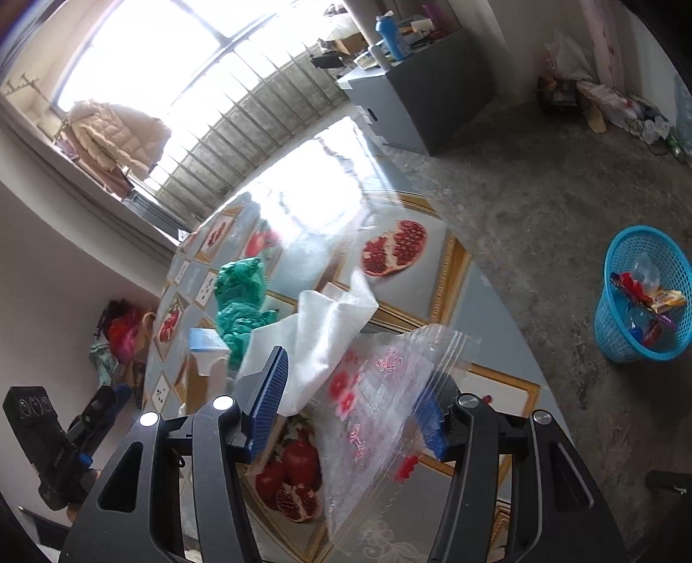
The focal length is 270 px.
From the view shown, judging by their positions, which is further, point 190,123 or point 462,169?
point 190,123

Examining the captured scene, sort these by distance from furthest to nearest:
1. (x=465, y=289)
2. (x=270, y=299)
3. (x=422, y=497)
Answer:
(x=270, y=299) → (x=465, y=289) → (x=422, y=497)

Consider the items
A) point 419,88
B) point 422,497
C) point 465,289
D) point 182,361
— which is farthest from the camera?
point 419,88

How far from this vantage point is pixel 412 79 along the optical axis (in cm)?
71.2

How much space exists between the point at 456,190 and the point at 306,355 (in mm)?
833

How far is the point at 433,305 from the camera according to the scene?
0.175m

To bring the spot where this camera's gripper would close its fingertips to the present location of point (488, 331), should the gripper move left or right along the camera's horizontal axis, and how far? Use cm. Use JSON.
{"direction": "right", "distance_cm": 8.8}

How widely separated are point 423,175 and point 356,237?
83.0 cm

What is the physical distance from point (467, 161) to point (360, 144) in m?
0.708

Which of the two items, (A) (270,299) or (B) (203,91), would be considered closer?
(A) (270,299)

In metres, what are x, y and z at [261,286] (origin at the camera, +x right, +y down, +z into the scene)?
(-0.085, 0.001, 0.269)

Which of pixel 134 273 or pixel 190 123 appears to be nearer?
pixel 134 273

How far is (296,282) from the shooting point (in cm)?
27.1

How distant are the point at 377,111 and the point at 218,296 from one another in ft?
3.425

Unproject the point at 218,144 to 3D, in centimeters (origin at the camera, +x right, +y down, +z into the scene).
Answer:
(-109.3, -123.7, 190.4)

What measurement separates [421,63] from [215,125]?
6.011ft

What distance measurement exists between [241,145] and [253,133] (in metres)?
0.151

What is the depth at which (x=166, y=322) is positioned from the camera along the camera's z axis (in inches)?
18.11

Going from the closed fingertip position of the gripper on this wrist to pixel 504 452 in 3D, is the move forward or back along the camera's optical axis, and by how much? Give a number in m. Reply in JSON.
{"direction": "back", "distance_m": 0.068}

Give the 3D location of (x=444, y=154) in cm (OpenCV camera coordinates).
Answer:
(40.2, -52.3, 91.5)

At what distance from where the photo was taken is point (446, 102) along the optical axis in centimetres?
82.1

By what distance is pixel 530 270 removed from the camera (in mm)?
555

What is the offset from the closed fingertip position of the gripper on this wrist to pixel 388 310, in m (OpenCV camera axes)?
(0.032, -0.018, 0.065)

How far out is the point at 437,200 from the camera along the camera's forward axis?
83.4 centimetres

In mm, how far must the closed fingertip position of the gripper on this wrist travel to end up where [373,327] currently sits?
69

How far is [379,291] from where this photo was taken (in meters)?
0.207

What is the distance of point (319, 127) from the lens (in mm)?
1801
